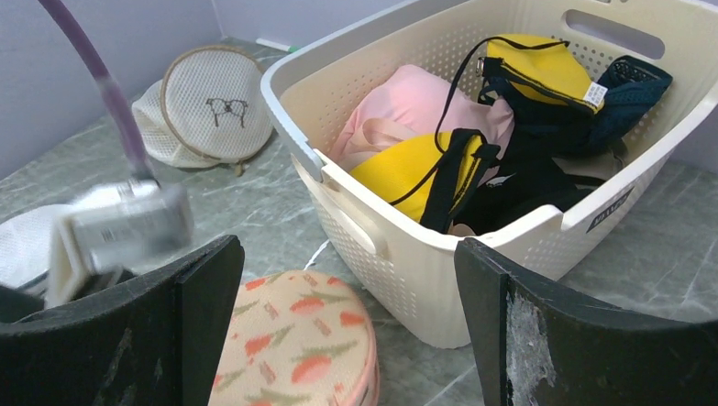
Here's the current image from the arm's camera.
<question>Depth estimate for the spot at pixel 153,323, please.</question>
<answer>The distance from the camera to the spot at pixel 153,323 comes out to 89mm.</answer>
<question>camera to the spot at pixel 694,192 longer than camera to the spot at pixel 501,308?</question>
<answer>Yes</answer>
<question>how far away is the spot at pixel 149,154 from the spot at pixel 501,308</question>
<answer>A straight line from the spot at pixel 501,308 to the spot at pixel 149,154 would be 559mm long.</answer>
<question>Where along the depth axis is the spot at pixel 166,365, counting from the camera?</question>
<answer>The range from the camera to the spot at pixel 166,365 is 95mm.</answer>
<question>What's the depth to the spot at pixel 84,178?</question>
<answer>From where the picture was taken, the spot at pixel 84,178 is about 583mm away.</answer>
<question>What depth would a depth sensor at the camera report for the spot at pixel 450,153?</question>
<answer>Seen from the camera, the spot at pixel 450,153 lies at a depth of 306mm.</answer>
<question>So how far away from us is the spot at pixel 149,154 in this picture?</question>
<answer>The spot at pixel 149,154 is at a depth of 546mm.</answer>
